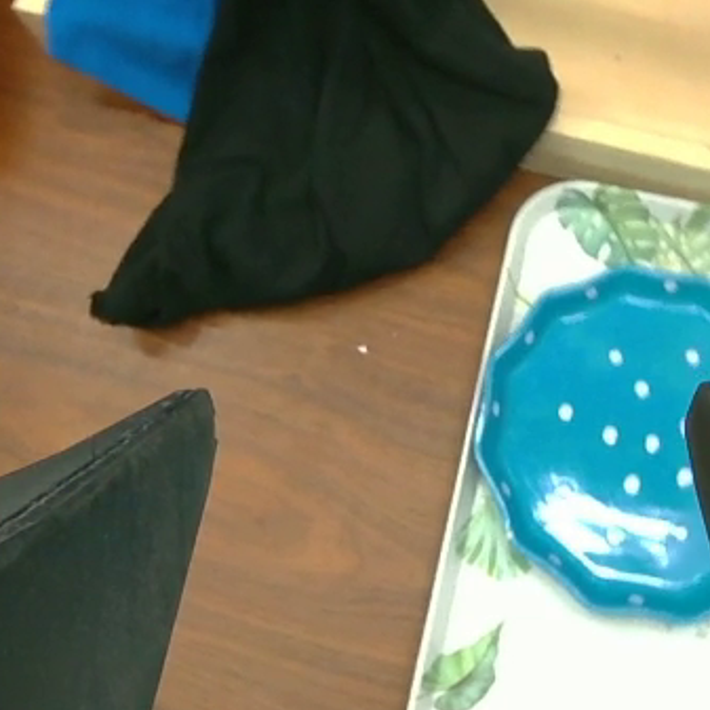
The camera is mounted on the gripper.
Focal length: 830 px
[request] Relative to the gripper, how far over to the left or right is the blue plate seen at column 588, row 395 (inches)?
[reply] right by 3.0in
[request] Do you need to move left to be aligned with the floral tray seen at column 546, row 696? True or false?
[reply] false
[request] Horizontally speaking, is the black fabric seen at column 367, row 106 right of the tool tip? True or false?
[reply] false
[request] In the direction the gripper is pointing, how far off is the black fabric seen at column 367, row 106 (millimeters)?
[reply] 307mm
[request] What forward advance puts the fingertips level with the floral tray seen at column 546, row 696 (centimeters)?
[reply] 3.7cm
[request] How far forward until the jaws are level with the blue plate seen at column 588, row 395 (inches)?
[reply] 7.1in
